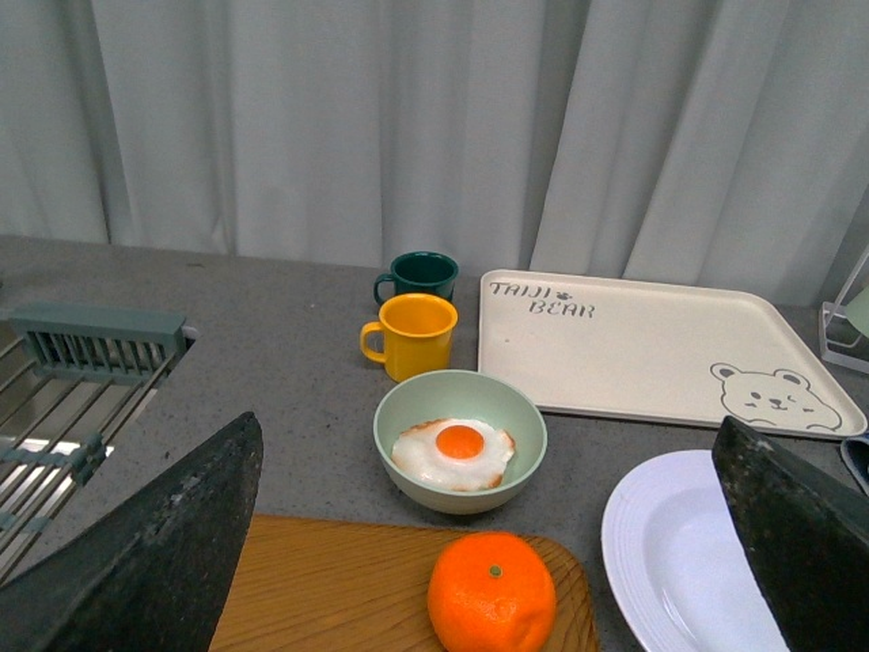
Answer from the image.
### Which way do you shift the gripper sideways to widen the gap between it and the plate near column 679, row 571?
A: left
B: right
A

### Toward the plate near column 679, row 571: must the orange near column 492, row 594 shift left or right in the frame?
A: left
B: right
B

